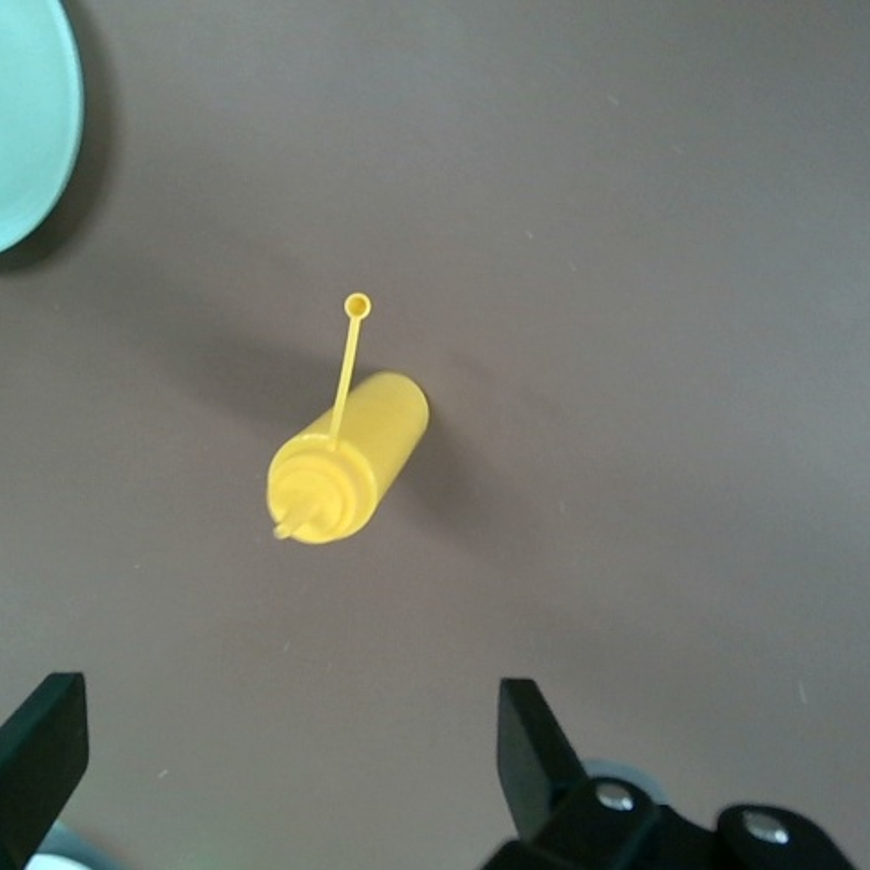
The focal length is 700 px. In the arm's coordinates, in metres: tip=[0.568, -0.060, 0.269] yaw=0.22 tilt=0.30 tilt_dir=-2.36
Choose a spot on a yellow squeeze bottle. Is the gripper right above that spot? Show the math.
Yellow squeeze bottle: pixel (330, 475)
Where the gripper would land: (437, 419)
Offset right in the picture: about -0.025 m
Offset up in the picture: about 0.013 m (as if seen from straight overhead; perspective puts the point's pixel below the landing spot)
Picture right, in the arm's axes = (cos(yaw), sin(yaw)) = (cos(0.22), sin(0.22)) = (0.976, 0.218)
Picture up, in the arm's axes = (-sin(yaw), cos(yaw)) = (-0.218, 0.976)
Move = offset right * picture right + offset up * picture up = -0.025 * (0.976, 0.218) + 0.013 * (-0.218, 0.976) = (-0.027, 0.007) m
Goal = tip + move = (0.568, -0.060) + (-0.027, 0.007) = (0.541, -0.053) m
Length of the move = sqrt((-0.027)^2 + 0.007^2) = 0.028 m
Lined up (within 0.02 m)? 0.028 >= 0.02, so no
